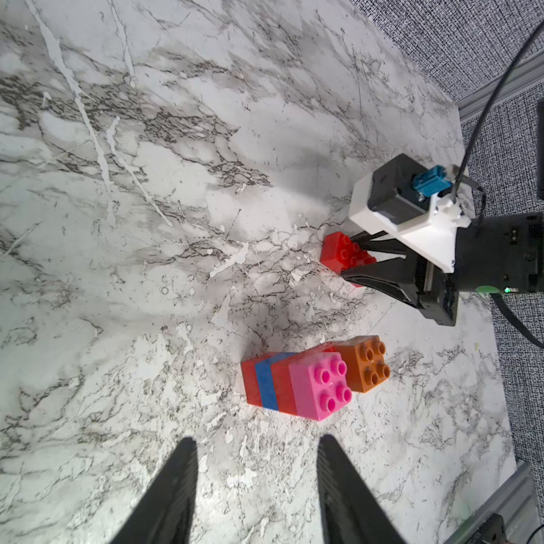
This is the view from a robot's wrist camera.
Relative to the jaws, the side-to-side position of the pink brick is 38 millimeters right.
